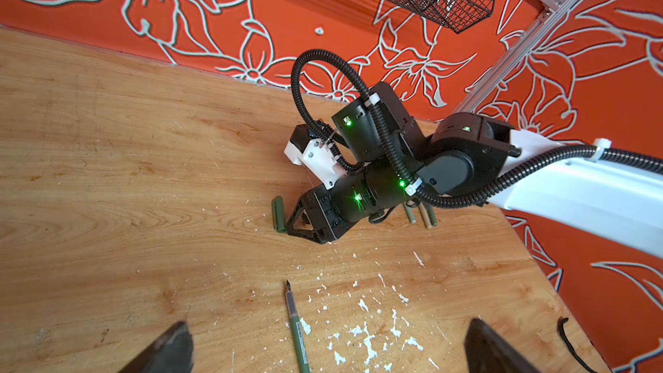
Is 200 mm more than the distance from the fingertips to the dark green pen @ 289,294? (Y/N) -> N
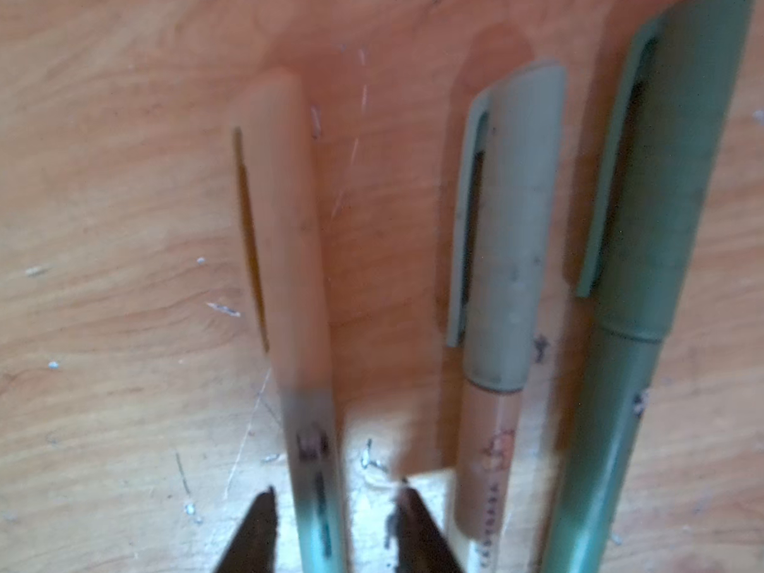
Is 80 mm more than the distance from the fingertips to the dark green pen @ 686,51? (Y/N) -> N
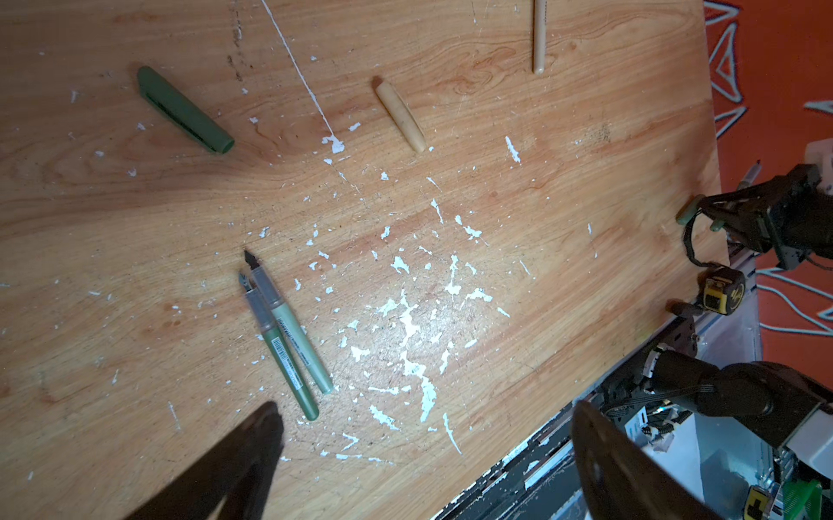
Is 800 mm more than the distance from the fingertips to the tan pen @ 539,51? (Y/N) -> Y
